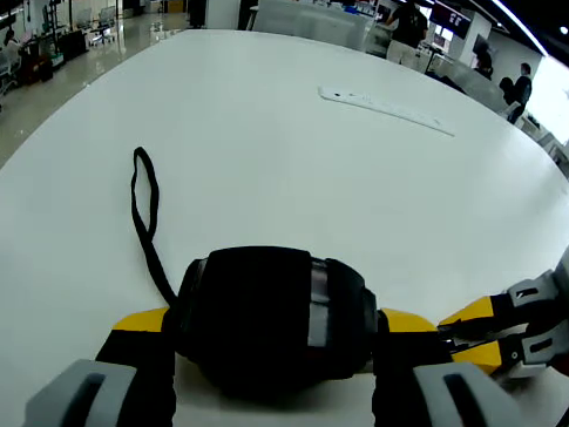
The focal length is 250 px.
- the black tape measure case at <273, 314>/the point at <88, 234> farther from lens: point at <88, 234>
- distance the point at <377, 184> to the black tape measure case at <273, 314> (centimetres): 21
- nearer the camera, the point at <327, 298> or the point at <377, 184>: point at <327, 298>
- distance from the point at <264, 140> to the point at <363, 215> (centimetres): 13
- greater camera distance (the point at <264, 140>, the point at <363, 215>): point at <264, 140>
